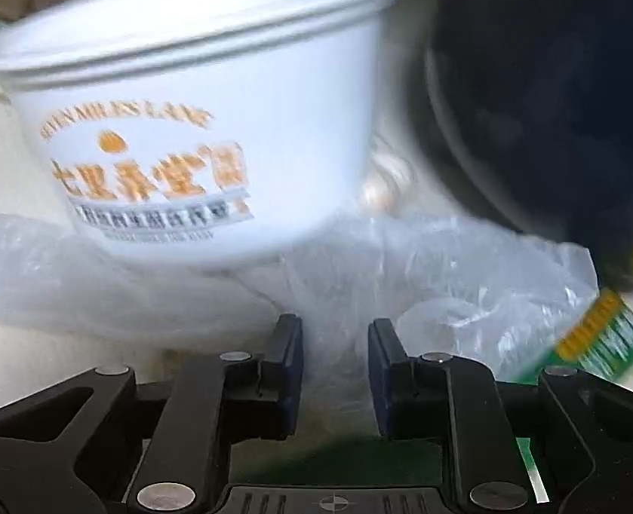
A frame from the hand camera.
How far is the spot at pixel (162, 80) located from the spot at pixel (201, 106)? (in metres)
0.012
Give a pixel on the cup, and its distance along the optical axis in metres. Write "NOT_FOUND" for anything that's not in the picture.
(208, 120), 0.133 m
